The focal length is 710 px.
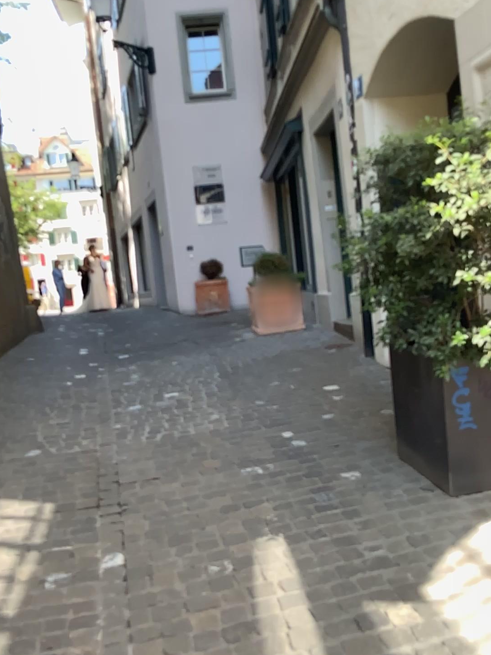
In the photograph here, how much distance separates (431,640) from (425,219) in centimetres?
160

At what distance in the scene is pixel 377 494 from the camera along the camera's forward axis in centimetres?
320

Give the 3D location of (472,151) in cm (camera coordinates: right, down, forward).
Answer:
(100, -77, 313)

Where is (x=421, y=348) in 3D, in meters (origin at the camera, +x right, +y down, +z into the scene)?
(0.79, 0.09, 3.18)

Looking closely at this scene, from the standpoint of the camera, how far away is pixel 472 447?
3.08m

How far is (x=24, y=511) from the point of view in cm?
339

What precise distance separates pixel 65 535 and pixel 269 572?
1.00 metres

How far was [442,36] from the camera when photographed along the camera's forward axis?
4.45 metres

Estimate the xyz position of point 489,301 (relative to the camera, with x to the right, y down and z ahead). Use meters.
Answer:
(1.00, -0.11, 2.90)

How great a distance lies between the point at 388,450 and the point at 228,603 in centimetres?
159

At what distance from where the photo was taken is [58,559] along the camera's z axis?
288 cm

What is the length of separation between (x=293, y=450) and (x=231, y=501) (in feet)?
2.36

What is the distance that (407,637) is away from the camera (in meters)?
2.13

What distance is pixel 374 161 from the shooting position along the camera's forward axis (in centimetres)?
339

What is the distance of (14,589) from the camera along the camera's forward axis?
2.65m

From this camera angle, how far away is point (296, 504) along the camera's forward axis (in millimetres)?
3202
